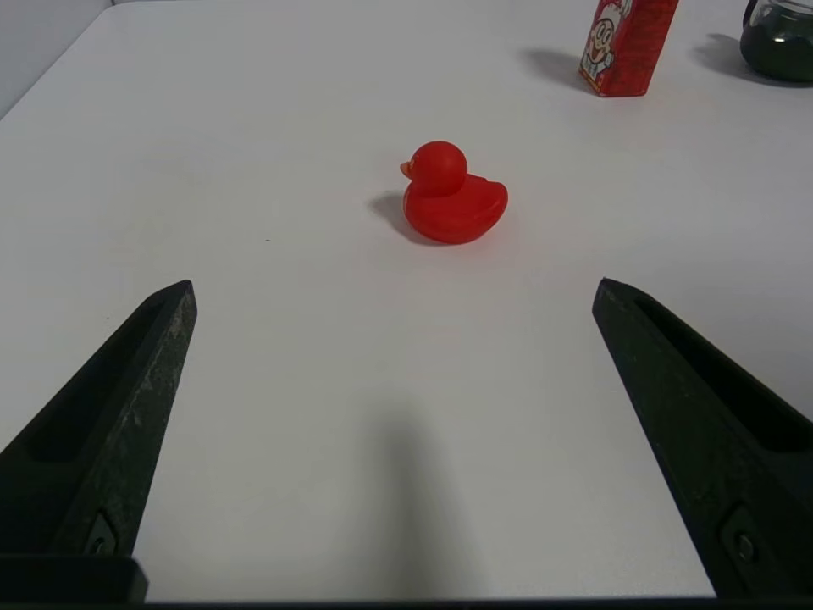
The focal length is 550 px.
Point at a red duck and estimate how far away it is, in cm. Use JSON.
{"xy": [456, 204], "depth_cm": 30.5}
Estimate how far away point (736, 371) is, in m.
0.107
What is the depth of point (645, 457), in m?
0.226
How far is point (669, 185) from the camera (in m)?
0.353
